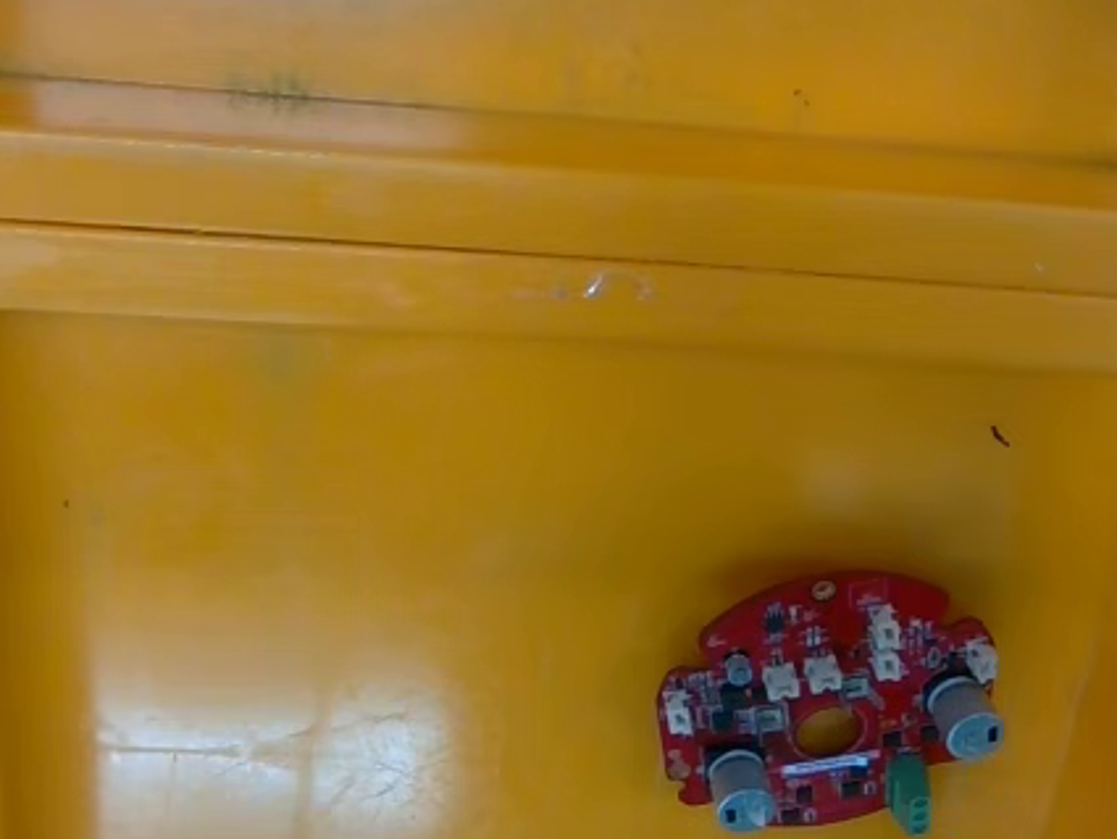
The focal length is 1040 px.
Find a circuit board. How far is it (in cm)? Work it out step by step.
Location: (834, 685)
Endpoints: (661, 722), (994, 675)
Size in the image = √((994 − 661)² + (722 − 675)²) = 336 px
Physical size ≈ 9.0 cm
Depth = focal length × physical size ÷ size in the image = 1040 × 9.0 ÷ 336 = 27.9 cm
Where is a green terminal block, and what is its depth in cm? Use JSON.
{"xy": [908, 779], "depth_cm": 28.2}
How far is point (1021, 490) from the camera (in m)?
0.272
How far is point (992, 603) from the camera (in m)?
0.282
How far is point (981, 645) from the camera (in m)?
0.273
